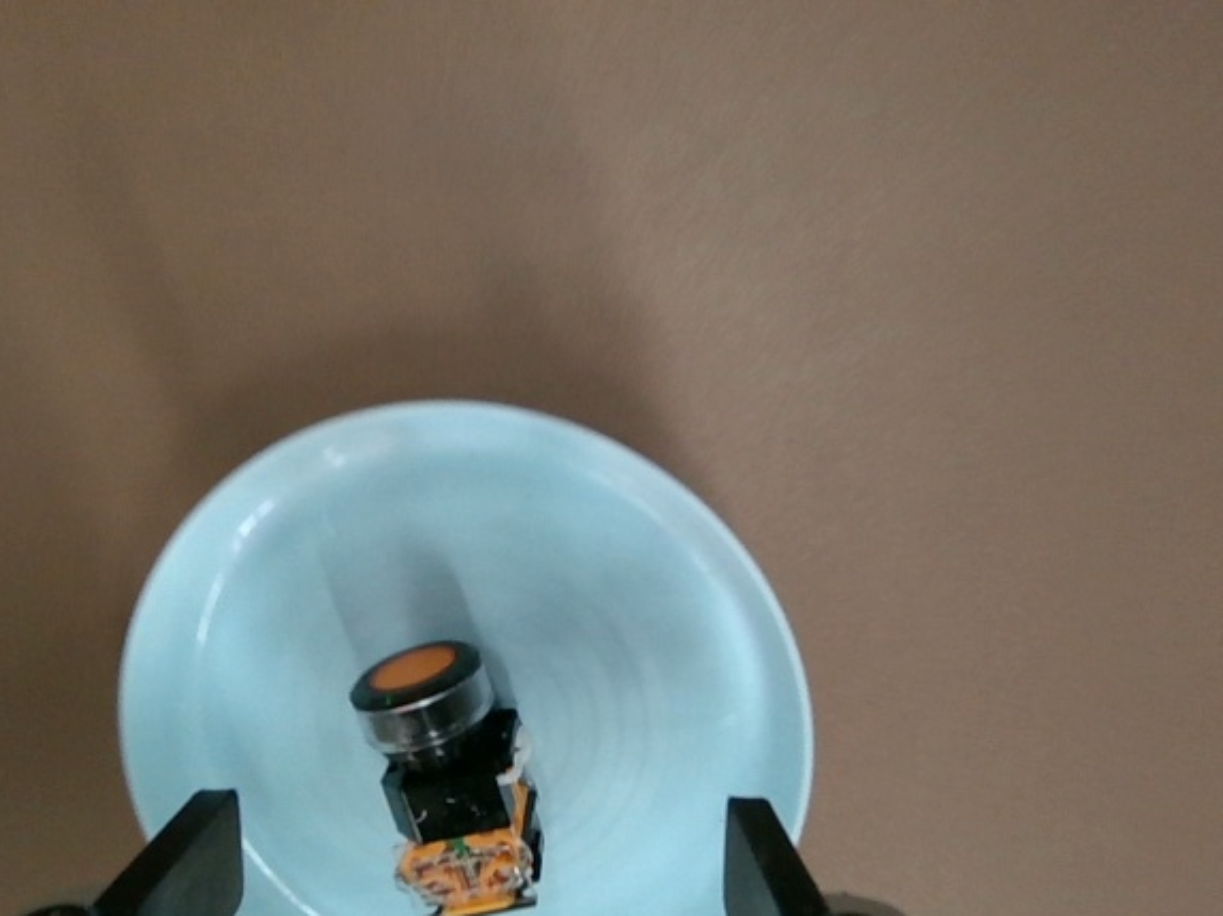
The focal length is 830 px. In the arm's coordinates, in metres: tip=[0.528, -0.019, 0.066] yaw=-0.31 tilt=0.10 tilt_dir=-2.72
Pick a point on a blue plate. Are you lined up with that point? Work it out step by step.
Blue plate: at (240, 622)
Where the gripper would land: (521, 687)
Offset right in the picture: about -0.078 m
Offset up in the picture: about 0.018 m
Picture right, in the arm's axes = (cos(yaw), sin(yaw)) = (cos(-0.31), sin(-0.31)) = (0.952, -0.305)
Picture up, in the arm's axes = (-sin(yaw), cos(yaw)) = (0.305, 0.952)
Move = offset right * picture right + offset up * picture up = -0.078 * (0.952, -0.305) + 0.018 * (0.305, 0.952) = (-0.069, 0.041) m
New position = tip + move = (0.528, -0.019) + (-0.069, 0.041) = (0.459, 0.022) m
Distance to move = sqrt((-0.069)^2 + 0.041^2) = 0.080 m
Lined up (within 0.02 m)? 0.080 >= 0.02, so no
